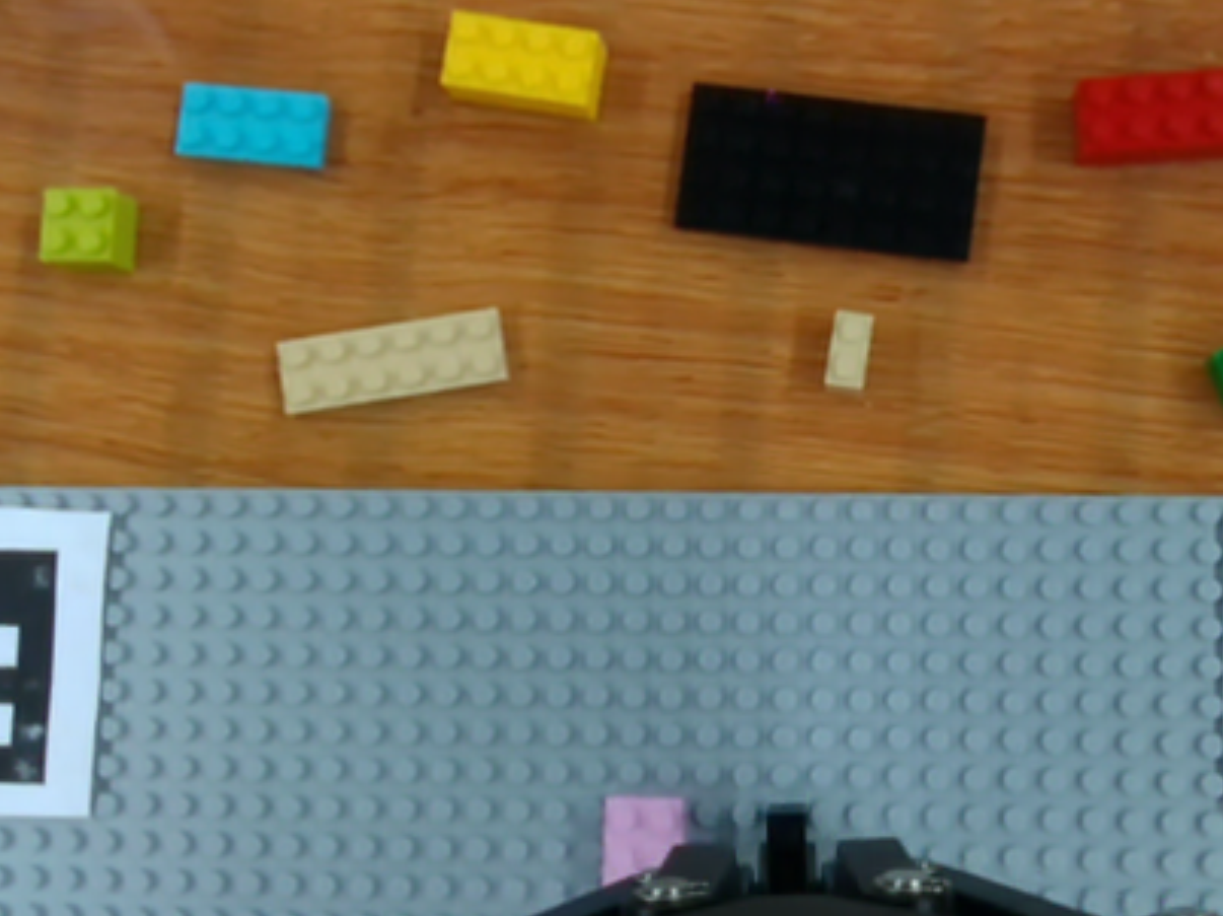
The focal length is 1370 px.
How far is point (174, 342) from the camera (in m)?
0.31
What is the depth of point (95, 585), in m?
0.30
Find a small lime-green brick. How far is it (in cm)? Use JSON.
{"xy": [86, 214], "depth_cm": 30.0}
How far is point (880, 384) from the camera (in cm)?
29.7
